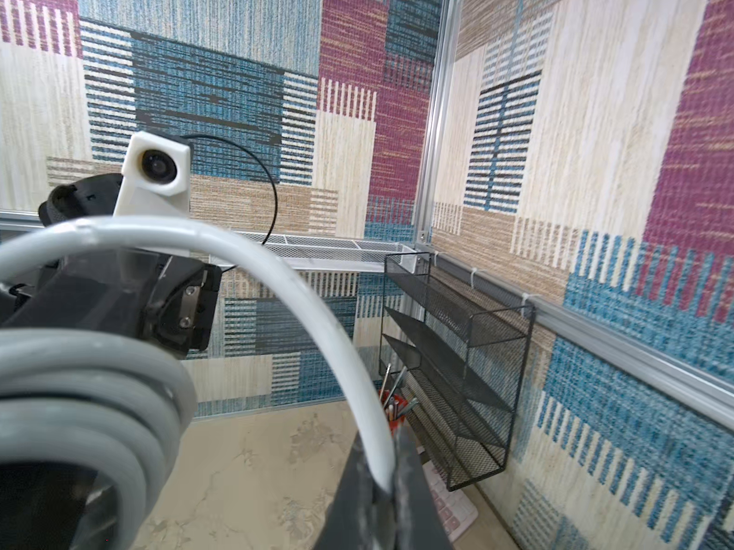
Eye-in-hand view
(1) Looking at this photo, is point (61, 127) or point (676, 386) farther from where the picture was taken?
1) point (676, 386)
2) point (61, 127)
Solution: 2) point (61, 127)
(2) Looking at this photo, is point (558, 283) or point (500, 458) farther from where the picture was taken?
1) point (500, 458)
2) point (558, 283)
Solution: 1) point (500, 458)
(3) Range to point (257, 496)?
1) 36.3 centimetres
2) 56.8 centimetres
Solution: 2) 56.8 centimetres
(4) Estimate depth: point (253, 101).
1) 170.1 centimetres
2) 64.5 centimetres
3) 104.7 centimetres
4) 39.7 centimetres
Solution: 2) 64.5 centimetres
(5) What's the range from the camera to point (120, 38)?
1) 90.0 centimetres
2) 55.6 centimetres
Solution: 2) 55.6 centimetres
